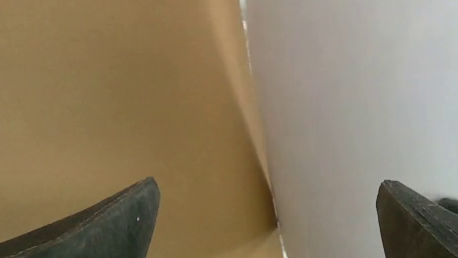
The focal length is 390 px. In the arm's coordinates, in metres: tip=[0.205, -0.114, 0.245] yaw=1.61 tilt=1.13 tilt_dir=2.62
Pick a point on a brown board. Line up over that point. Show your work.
Brown board: pixel (106, 70)
Where the gripper would land: (55, 163)
Offset right in the image ≈ 0.040 m
Offset up in the image ≈ 0.076 m
Image right, in the arm's axes = (cos(yaw), sin(yaw)) = (cos(1.61), sin(1.61)) = (-0.039, 0.999)
Image up, in the arm's axes = (-sin(yaw), cos(yaw)) = (-0.999, -0.039)
Move = offset right × image right + offset up × image up = 0.040 × (-0.039, 0.999) + 0.076 × (-0.999, -0.039) = (-0.077, 0.037) m
Goal = tip + move = (0.205, -0.114) + (-0.077, 0.037) = (0.128, -0.077) m
Distance to move = √((-0.077)² + 0.037²) = 0.085 m
Already lined up (within 0.02 m)? 0.085 ≥ 0.02, so no
